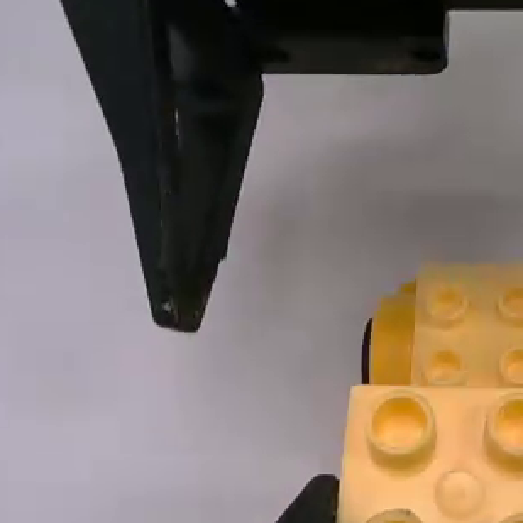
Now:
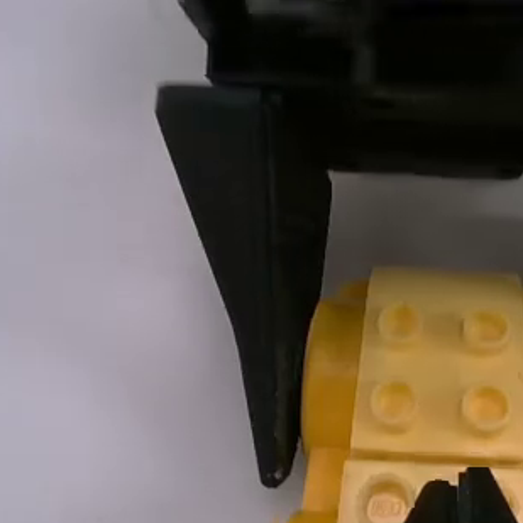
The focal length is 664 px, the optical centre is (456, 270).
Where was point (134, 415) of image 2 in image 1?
[279, 416]
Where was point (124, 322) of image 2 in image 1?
[264, 341]
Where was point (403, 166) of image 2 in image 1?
moved
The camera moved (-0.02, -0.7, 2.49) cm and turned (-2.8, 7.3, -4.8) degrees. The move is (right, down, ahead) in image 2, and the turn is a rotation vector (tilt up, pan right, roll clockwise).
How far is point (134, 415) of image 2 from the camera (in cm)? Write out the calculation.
Same point in image 1: (279, 416)
Lens distortion: small
With the camera's turn undone = (279, 416) rotated by (2.8, -7.3, 4.8) degrees = (176, 369)
Parallax in y = 369 - 415 = -46 px
Pixels from centre = 369 - 270 = 99 px
Depth = (focal length * move down - pixels from centre * move ahead) / parallax = (664 * (-0.7) - 99 * 2.49) / (-46) = (-464.8 - 246.51) / (-46) = -711.31 / (-46) = 15.5 cm
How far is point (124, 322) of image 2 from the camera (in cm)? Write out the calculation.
Same point in image 1: (264, 341)
Lens distortion: small
With the camera's turn undone = (264, 341) rotated by (2.8, -7.3, 4.8) degrees = (165, 290)
Parallax in x = 165 - 124 = 41 px
Pixels from centre = 165 - 456 = -291 px
Depth = (focal length * move right - pixels from centre * move ahead) / parallax = (664 * (-0.02) - (-291) * 2.49) / 41 = (-13.28 - (-724.59)) / 41 = 711.31 / 41 = 17.3 cm
